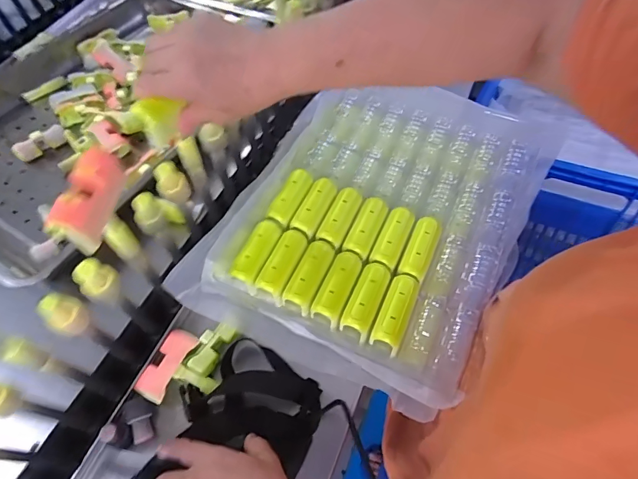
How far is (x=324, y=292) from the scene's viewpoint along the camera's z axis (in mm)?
402

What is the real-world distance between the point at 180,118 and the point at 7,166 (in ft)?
1.586

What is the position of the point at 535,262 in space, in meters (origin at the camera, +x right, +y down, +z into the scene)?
(0.469, 0.049, 0.878)

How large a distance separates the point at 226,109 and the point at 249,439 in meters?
0.309

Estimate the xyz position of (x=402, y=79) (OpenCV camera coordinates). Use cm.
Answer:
(6.7, -12.9, 32.7)

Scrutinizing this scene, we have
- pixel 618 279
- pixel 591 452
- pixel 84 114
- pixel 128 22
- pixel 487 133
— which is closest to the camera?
pixel 591 452

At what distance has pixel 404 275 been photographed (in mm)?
419

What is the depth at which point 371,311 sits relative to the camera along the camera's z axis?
15.54 inches

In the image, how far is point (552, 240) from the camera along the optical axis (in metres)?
0.834

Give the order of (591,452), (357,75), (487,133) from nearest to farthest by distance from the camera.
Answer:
(591,452) → (357,75) → (487,133)

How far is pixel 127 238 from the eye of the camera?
0.371m

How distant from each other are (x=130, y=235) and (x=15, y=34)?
740 mm

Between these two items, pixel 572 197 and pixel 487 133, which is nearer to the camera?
pixel 487 133

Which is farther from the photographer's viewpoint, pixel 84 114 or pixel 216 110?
pixel 84 114

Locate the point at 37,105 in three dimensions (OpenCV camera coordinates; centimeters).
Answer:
(-50.6, -24.1, 72.8)

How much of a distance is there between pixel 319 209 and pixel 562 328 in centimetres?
26.7

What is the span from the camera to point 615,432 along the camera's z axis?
203mm

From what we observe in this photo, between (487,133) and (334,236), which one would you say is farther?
(487,133)

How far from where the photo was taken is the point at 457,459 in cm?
28.8

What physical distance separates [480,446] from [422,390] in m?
0.112

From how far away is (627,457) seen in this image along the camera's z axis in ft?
0.633

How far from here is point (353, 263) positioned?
16.67 inches

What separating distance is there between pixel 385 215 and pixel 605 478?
0.984ft
